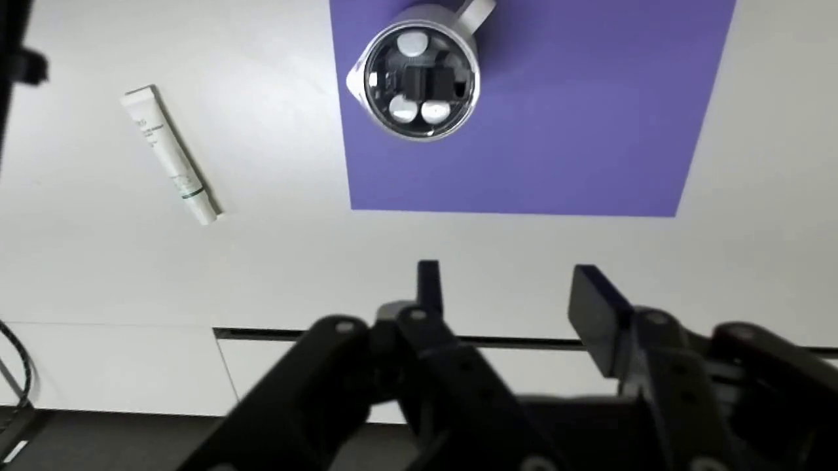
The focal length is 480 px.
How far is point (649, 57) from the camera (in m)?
0.406
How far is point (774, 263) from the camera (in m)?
0.504
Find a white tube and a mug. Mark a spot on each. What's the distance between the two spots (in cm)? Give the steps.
White tube: pixel (141, 103), depth ≈ 45.4 cm
Mug: pixel (414, 74), depth ≈ 33.6 cm
Gap in the image plane ≈ 26.1 cm
Depth gap = 45.4 − 33.6 = 11.8 cm
Total distance = √(gap in the image plane² + depth gap²) = √(26.1² + 11.8²) = 28.6 cm
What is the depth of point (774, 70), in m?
0.406
